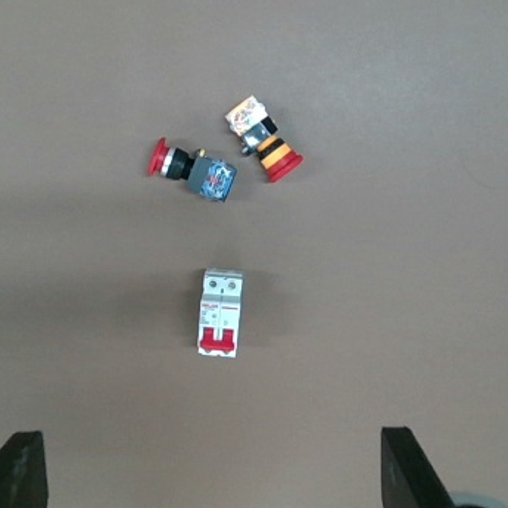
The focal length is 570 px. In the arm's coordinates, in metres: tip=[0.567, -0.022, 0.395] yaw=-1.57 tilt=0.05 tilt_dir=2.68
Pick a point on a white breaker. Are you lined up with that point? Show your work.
White breaker: at (220, 317)
Going straight down, the gripper lands at: (244, 228)
Offset right in the image ≈ -0.021 m
Offset up in the image ≈ -0.070 m
Image right, in the arm's axes = (cos(yaw), sin(yaw)) = (cos(-1.57), sin(-1.57)) = (0.001, -1.000)
Image up, in the arm's axes = (-sin(yaw), cos(yaw)) = (1.000, 0.001)
Move = offset right × image right + offset up × image up = -0.021 × (0.001, -1.000) + (-0.070) × (1.000, 0.001) = (-0.070, 0.021) m
Goal = tip + move = (0.567, -0.022) + (-0.070, 0.021) = (0.497, -0.001) m
Distance to move = √((-0.070)² + 0.021²) = 0.073 m
Lined up (within 0.02 m)? 0.073 ≥ 0.02, so no
